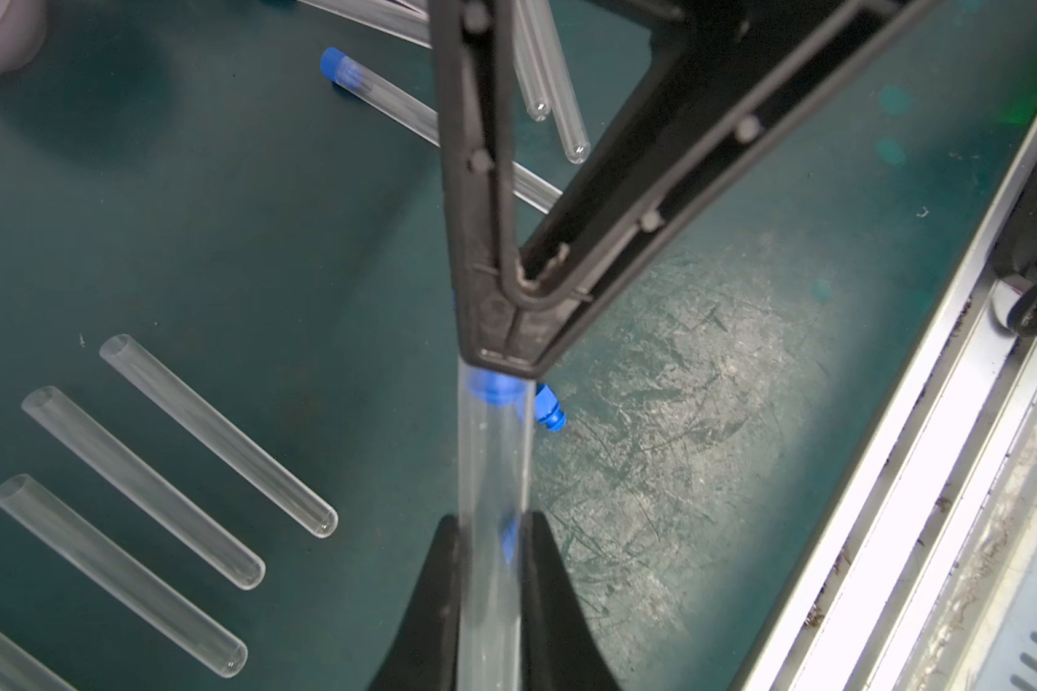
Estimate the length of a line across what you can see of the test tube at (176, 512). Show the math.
Physical span ≈ 15.6 cm
Edge pixels: (32, 392), (259, 582)
Span in the image = √((259 − 32)² + (582 − 392)²) = 296 px
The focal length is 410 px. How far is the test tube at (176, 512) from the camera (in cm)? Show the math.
Depth = focal length × physical span / span in the image = 410 × 15.6 / 296 = 21.6 cm
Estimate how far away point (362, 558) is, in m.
0.209
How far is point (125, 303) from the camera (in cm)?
22.4
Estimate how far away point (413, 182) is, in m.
0.229
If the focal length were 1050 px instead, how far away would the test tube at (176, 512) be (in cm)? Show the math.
Depth = focal length × physical span / span in the image = 1050 × 15.6 / 296 = 55.3 cm
